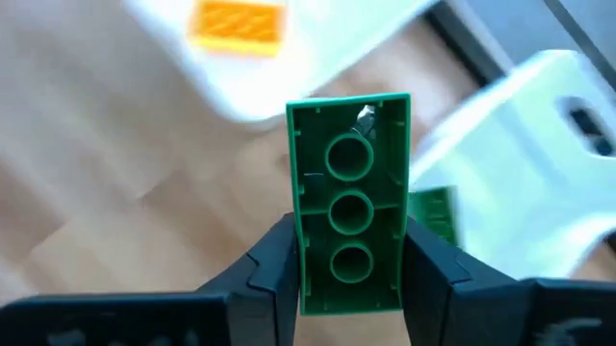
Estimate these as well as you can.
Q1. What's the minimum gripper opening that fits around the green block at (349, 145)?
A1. About 3.0cm

